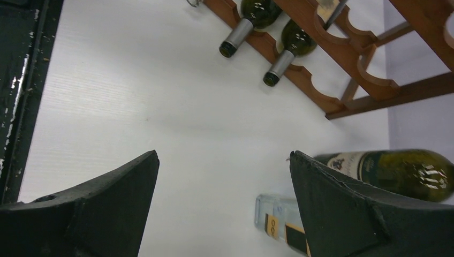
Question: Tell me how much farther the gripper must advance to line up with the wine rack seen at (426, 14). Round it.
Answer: roughly 18 centimeters

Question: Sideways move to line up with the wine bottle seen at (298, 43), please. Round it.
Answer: right: 14 centimeters

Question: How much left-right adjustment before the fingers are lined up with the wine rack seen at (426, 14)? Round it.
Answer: right: 22 centimeters

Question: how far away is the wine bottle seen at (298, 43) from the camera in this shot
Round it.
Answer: roughly 43 centimeters

